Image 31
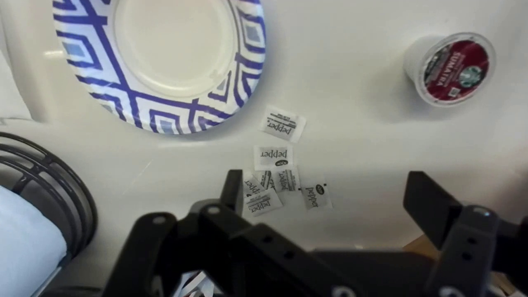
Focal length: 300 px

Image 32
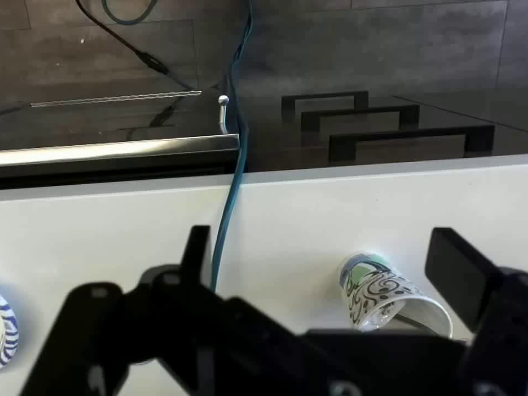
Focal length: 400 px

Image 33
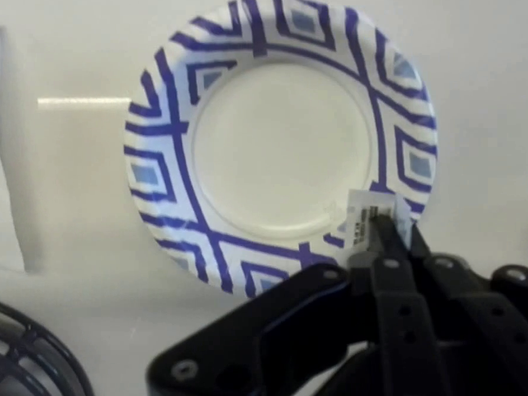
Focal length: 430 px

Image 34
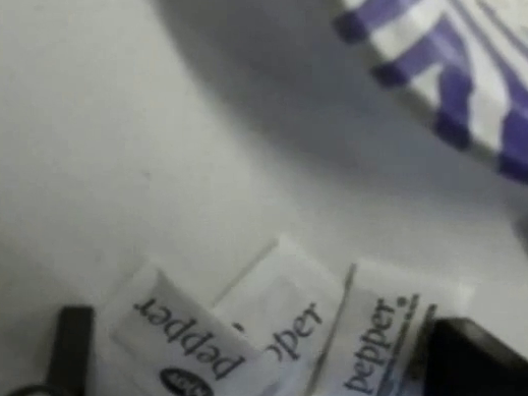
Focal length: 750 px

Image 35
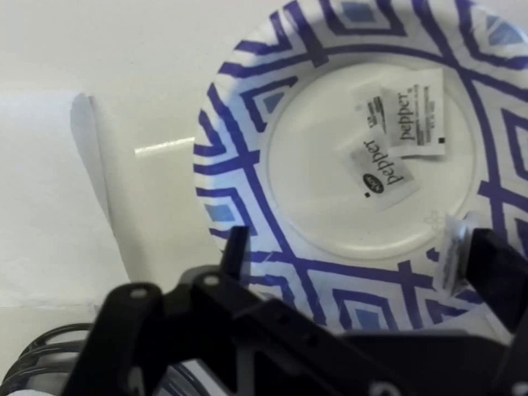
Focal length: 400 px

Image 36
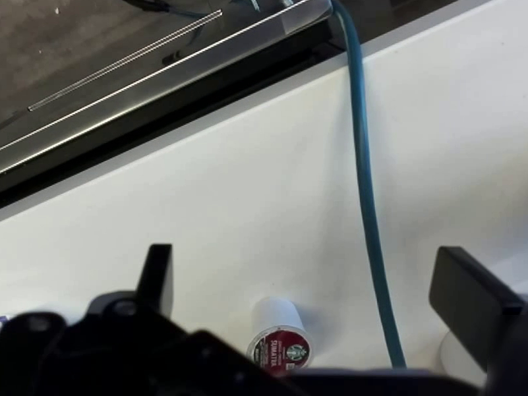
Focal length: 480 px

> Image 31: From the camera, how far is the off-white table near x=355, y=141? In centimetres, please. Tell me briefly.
About 27.9 centimetres.
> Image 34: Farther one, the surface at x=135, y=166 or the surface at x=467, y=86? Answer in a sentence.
That would be the surface at x=135, y=166.
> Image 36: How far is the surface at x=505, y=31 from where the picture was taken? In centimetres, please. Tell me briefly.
About 31.9 centimetres.
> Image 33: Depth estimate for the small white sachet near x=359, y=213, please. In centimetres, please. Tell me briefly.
Roughly 15.5 centimetres.
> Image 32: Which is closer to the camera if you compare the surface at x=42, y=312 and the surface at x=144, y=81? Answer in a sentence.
The surface at x=42, y=312 sits closer.
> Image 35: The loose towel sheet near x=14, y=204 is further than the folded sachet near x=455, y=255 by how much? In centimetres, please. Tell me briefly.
Close to 8.4 centimetres.
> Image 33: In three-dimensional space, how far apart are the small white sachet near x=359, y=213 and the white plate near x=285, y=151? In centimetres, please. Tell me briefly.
Estimated: 9.2 centimetres.
